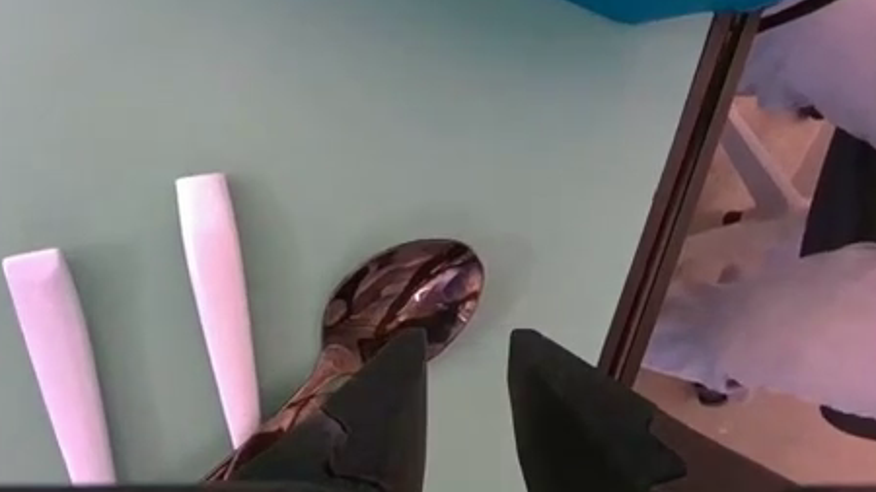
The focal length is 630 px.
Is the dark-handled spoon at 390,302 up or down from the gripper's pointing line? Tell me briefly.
Go down.
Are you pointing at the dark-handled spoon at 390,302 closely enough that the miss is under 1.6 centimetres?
No.
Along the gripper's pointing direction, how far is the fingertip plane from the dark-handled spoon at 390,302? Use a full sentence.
Only counting the approach direction, the dark-handled spoon at 390,302 is forward of the fingertip plane by 7.6 centimetres.
